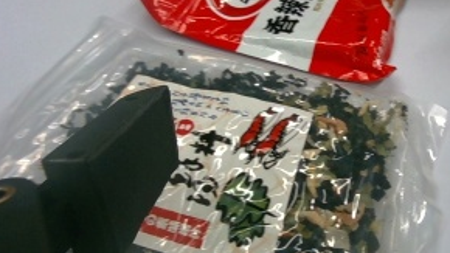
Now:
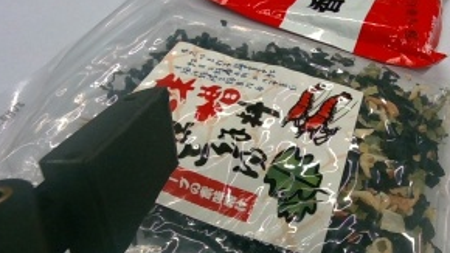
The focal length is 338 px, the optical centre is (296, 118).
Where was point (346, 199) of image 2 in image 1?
[293, 220]
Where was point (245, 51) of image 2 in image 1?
[202, 79]
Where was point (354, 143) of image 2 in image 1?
[302, 164]
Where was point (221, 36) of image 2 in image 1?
[177, 66]
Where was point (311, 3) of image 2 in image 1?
[266, 25]
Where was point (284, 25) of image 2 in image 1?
[241, 49]
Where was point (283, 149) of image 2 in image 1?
[233, 176]
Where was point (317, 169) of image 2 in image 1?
[265, 193]
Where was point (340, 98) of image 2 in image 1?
[290, 120]
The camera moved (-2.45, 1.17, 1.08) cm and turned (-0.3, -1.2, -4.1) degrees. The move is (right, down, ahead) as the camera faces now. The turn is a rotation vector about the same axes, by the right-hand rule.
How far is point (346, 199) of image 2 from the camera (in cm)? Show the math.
In image 1: (293, 220)
Lens distortion: small
Corrected for the turn = (293, 220) rotated by (0.3, 1.2, 4.1) degrees = (293, 218)
Disparity in x = 293 − 346 = -53 px
Pixels from centre = 293 − 296 = -3 px
Depth = (focal length × move right − pixels from centre × move ahead) ÷ disparity = (338 × (-2.45) − (-3) × 1.08) ÷ (-53) = (-828.1 − (-3.24)) ÷ (-53) = -824.86 ÷ (-53) = 15.6 cm
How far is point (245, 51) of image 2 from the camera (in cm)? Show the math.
In image 1: (202, 79)
Lens distortion: small
Corrected for the turn = (202, 79) rotated by (0.3, 1.2, 4.1) degrees = (213, 71)
Disparity in x = 213 − 245 = -32 px
Pixels from centre = 213 − 296 = -83 px
Depth = (focal length × move right − pixels from centre × move ahead) ÷ disparity = (338 × (-2.45) − (-83) × 1.08) ÷ (-32) = (-828.1 − (-89.64)) ÷ (-32) = -738.46 ÷ (-32) = 23.1 cm
